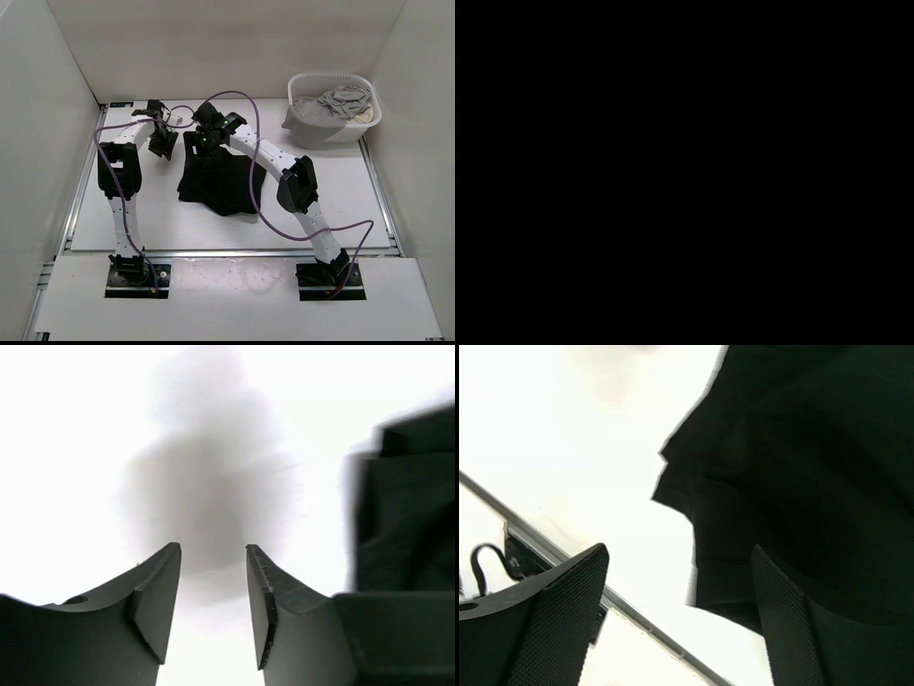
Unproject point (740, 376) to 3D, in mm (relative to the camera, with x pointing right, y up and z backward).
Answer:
(36, 93, -207)

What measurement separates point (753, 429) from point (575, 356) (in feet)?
0.576

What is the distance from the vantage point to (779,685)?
102 millimetres

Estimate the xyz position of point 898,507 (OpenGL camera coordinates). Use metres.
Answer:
(0.134, 0.005, -0.193)

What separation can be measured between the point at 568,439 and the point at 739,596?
0.235 meters

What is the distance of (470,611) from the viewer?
2.67 inches

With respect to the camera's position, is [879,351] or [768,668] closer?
[879,351]

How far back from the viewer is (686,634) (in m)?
0.383

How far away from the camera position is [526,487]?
0.409 metres

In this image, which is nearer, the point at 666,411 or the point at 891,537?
the point at 891,537

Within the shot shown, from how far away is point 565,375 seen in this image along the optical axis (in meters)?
0.290

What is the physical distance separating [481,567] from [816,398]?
2.117ft

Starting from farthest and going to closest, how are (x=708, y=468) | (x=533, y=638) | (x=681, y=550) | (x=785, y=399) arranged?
1. (x=681, y=550)
2. (x=708, y=468)
3. (x=785, y=399)
4. (x=533, y=638)

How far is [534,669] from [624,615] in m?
0.362

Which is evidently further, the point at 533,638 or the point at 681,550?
the point at 681,550

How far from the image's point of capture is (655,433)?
0.270m

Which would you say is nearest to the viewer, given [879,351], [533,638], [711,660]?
[533,638]

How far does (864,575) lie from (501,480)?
44.6 centimetres

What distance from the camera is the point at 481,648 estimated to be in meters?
0.061

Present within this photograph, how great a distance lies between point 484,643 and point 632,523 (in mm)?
277

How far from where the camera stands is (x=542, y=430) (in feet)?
1.121

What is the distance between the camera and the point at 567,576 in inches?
3.95

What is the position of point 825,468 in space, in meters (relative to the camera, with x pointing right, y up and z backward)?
(0.092, 0.031, -0.204)
